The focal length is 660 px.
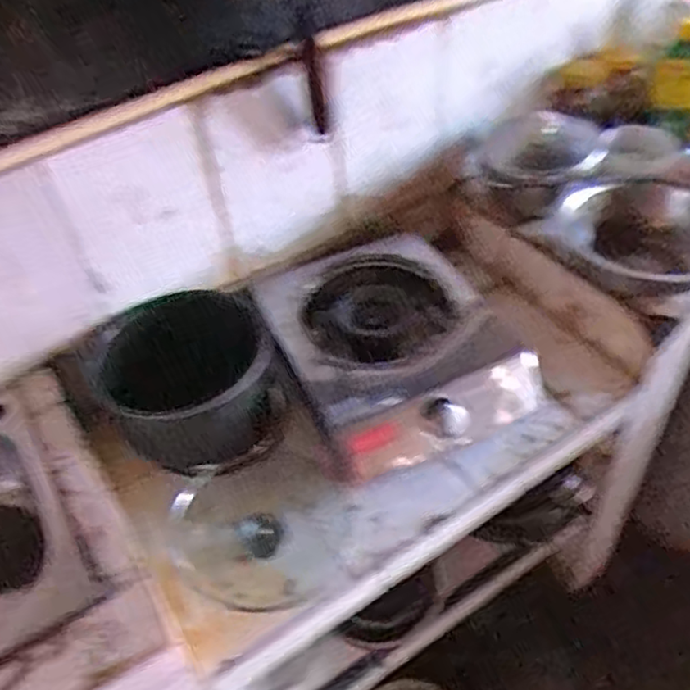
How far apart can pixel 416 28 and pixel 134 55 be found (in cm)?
38.4

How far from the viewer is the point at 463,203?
1.117 m

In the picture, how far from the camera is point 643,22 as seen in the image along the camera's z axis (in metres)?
1.134

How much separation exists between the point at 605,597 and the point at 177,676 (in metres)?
1.014

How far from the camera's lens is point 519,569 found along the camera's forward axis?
1166mm

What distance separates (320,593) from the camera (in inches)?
29.65

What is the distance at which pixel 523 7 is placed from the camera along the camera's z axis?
0.939 meters

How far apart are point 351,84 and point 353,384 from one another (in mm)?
411

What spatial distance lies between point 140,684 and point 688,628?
1.135 meters

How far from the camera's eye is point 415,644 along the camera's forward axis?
1.065 meters

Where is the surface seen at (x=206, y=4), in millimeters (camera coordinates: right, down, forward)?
(-160, -393, 760)

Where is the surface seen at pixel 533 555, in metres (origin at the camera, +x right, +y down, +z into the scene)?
(0.328, 0.366, 1.146)

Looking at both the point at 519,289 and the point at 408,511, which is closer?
the point at 408,511

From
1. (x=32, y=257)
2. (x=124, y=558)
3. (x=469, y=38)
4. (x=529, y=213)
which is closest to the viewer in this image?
(x=124, y=558)

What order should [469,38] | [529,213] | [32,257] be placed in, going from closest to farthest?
[32,257], [469,38], [529,213]

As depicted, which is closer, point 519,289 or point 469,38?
point 469,38

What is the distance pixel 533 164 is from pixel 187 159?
514mm

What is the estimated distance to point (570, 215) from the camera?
975mm

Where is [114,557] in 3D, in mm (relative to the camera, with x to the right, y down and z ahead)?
(-241, 222, 687)

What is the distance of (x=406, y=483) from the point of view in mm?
855

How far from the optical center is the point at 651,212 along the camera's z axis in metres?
0.945

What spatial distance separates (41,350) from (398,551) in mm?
539

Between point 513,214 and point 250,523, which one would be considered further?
point 513,214
